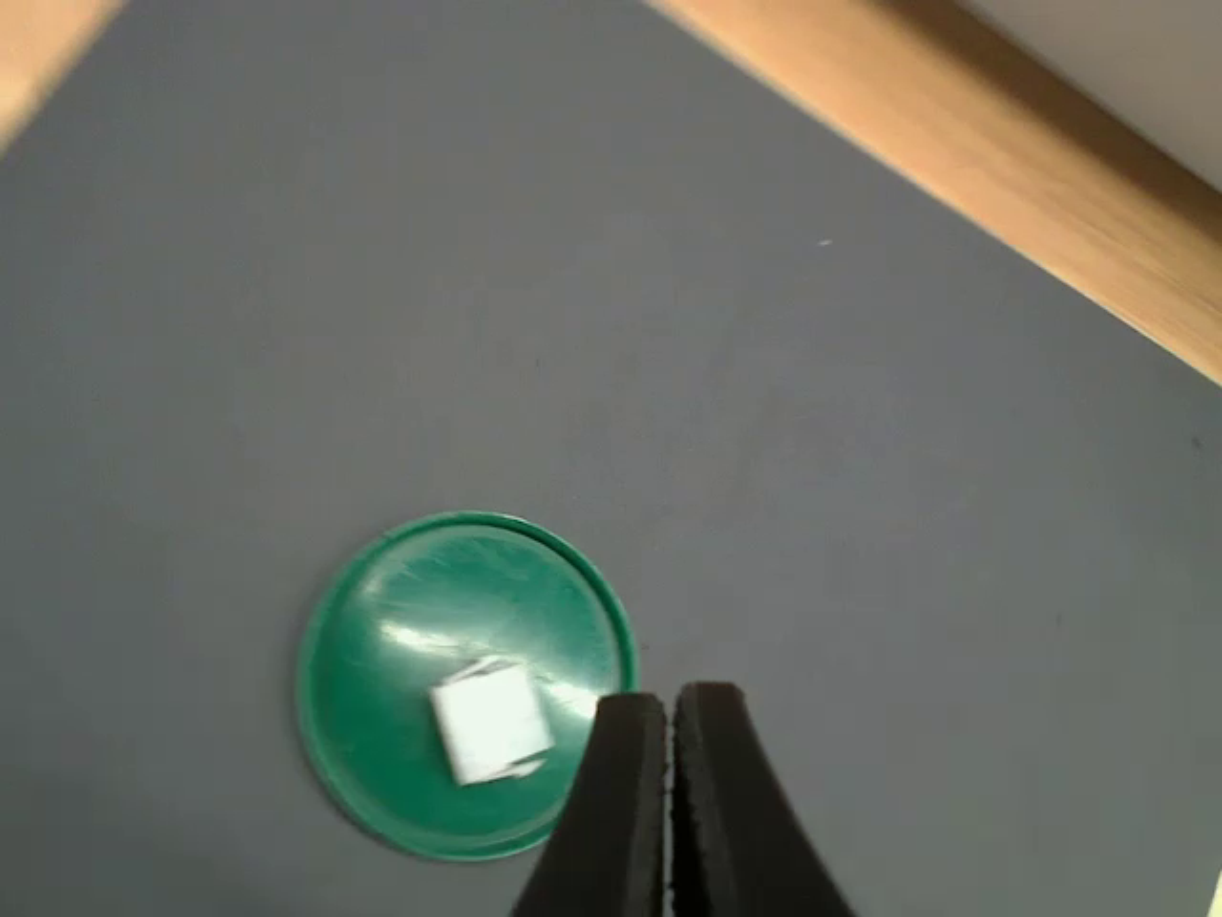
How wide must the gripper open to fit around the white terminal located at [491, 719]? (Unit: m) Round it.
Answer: Somewhere near 0.03 m.
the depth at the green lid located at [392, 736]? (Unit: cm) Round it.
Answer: Roughly 29 cm from the viewpoint.
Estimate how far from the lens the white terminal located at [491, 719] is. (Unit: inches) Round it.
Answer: Close to 12 in.
